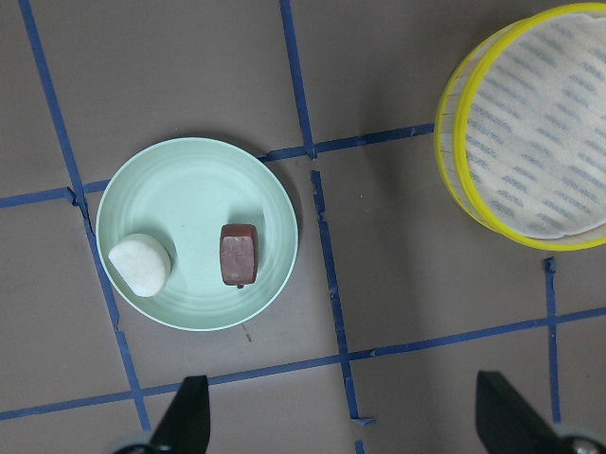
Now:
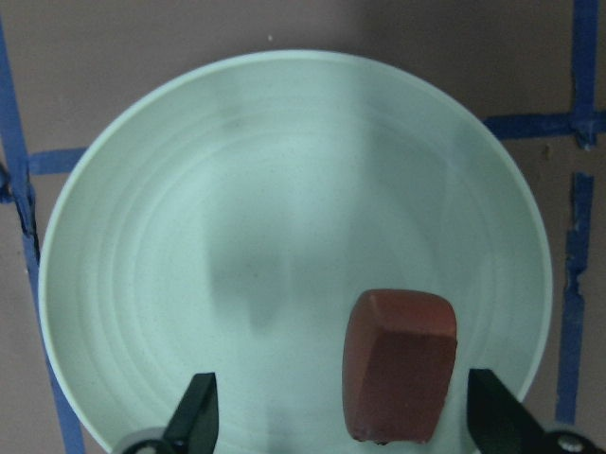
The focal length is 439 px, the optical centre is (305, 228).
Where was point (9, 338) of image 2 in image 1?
[80, 265]
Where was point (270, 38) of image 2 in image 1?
[176, 128]
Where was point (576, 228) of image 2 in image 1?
[315, 193]
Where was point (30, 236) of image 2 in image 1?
[87, 219]
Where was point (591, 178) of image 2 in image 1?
[318, 171]
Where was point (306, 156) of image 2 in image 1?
[197, 174]
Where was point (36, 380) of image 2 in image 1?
[93, 284]
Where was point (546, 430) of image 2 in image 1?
on the gripper
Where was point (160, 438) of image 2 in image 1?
on the gripper
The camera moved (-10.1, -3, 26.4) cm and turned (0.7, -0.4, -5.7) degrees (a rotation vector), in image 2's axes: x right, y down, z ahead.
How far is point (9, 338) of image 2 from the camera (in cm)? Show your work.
Match in image 1: (80, 265)
Lens distortion: small
Without the rotation = (80, 265) rotated by (-0.7, 0.4, 5.7) degrees = (81, 248)
Parallax in y = 248 - 338 = -90 px
Pixels from centre = 248 - 228 = 20 px
Depth = (focal length * move down - pixels from centre * move ahead) / parallax = (439 * (-3) - 20 * 26.4) / (-90) = (-1317 - 528) / (-90) = -1845 / (-90) = 20.5 cm
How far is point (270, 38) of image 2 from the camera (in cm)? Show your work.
Match in image 1: (176, 128)
Lens distortion: small
Without the rotation = (176, 128) rotated by (-0.7, 0.4, 5.7) degrees = (190, 122)
Parallax in y = 122 - 38 = 84 px
Pixels from centre = 122 - 228 = -106 px
Depth = (focal length * move down - pixels from centre * move ahead) / parallax = (439 * (-3) - (-106) * 26.4) / 84 = (-1317 - (-2798.4)) / 84 = 1481.4 / 84 = 17.6 cm
